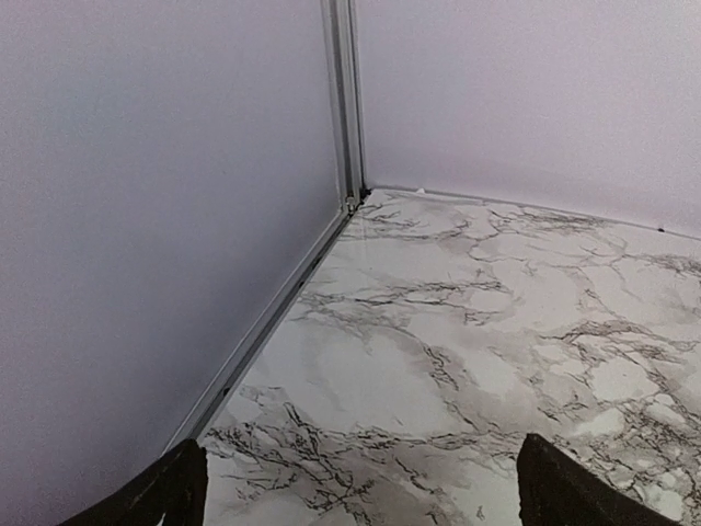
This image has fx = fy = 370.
From the look of it, point column 400, row 335 is 10.6 inches from the camera.
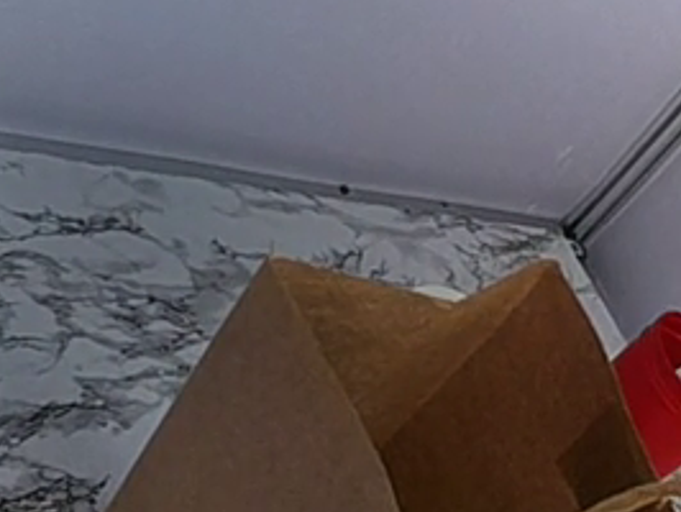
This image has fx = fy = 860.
From the look of it, point column 392, row 367 is 11.1 inches from the camera.
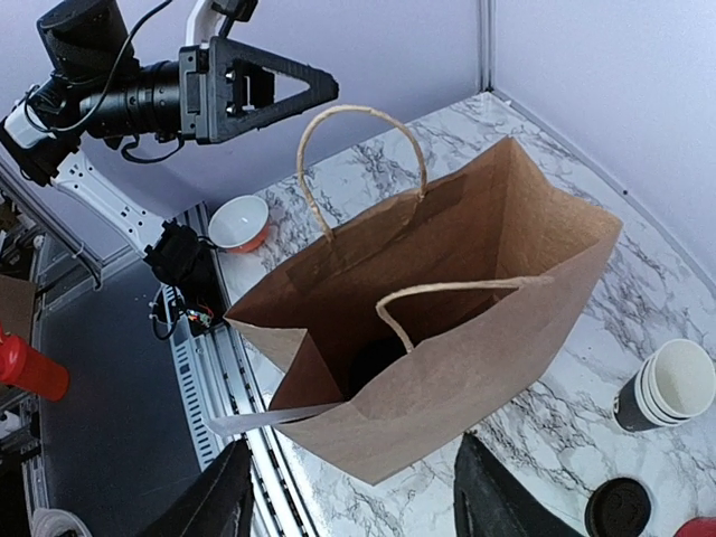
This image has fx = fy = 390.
From the look of it, point column 165, row 246 is 20.9 inches from the camera.
